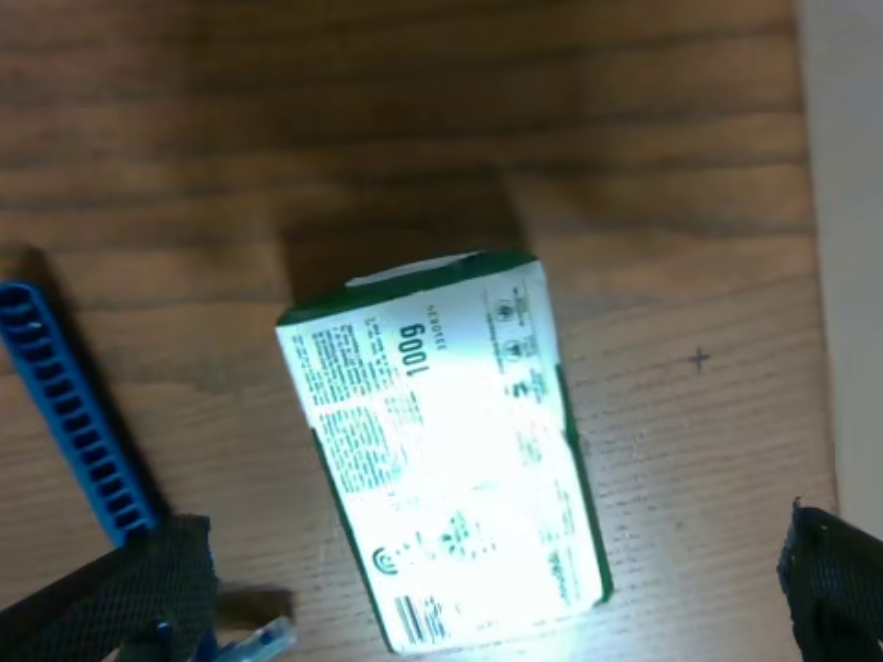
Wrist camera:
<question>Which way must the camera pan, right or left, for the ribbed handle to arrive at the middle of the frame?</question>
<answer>left</answer>
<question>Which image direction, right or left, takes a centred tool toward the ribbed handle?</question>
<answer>left</answer>
